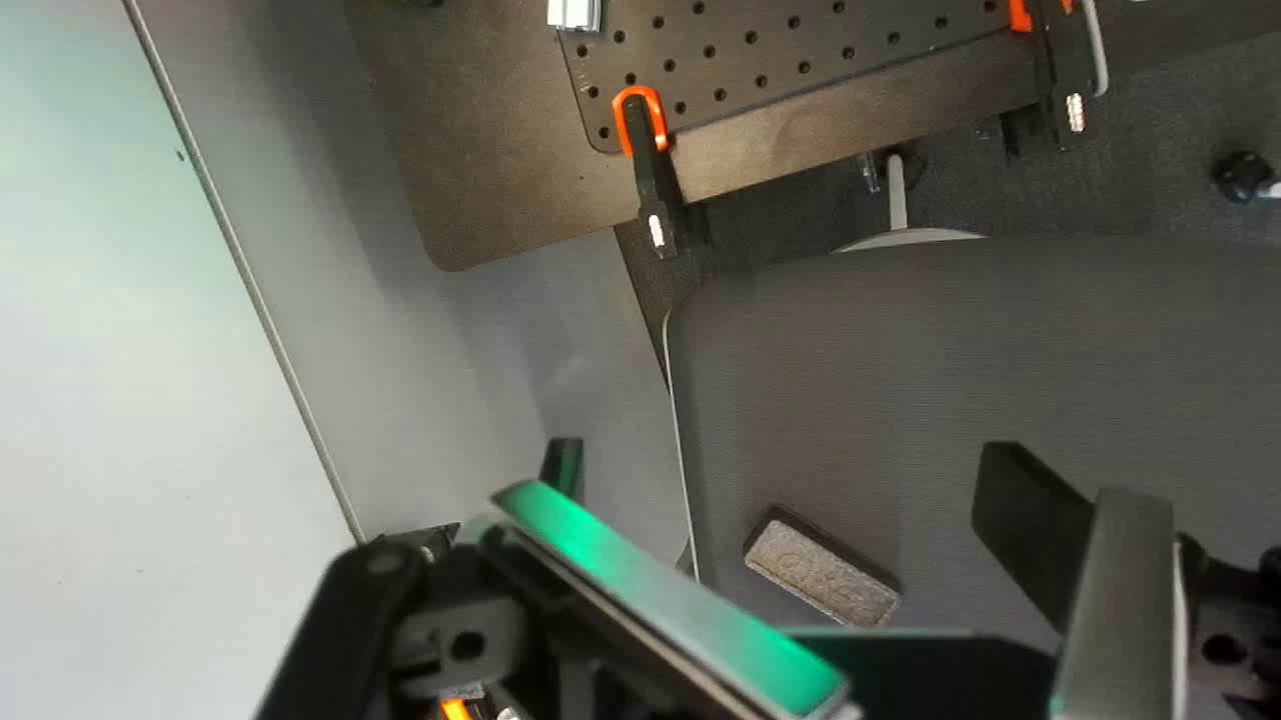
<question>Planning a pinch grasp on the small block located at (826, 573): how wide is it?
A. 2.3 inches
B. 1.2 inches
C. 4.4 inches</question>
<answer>A.</answer>
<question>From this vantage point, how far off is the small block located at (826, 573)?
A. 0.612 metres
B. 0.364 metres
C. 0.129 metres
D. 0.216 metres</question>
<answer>A.</answer>
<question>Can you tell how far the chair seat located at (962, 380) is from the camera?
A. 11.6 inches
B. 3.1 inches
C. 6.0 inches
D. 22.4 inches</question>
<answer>D.</answer>
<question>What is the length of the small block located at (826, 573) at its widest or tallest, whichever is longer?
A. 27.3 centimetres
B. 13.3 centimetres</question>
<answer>B.</answer>
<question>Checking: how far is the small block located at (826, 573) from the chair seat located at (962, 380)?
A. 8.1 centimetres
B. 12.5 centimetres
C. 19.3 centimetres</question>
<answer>C.</answer>
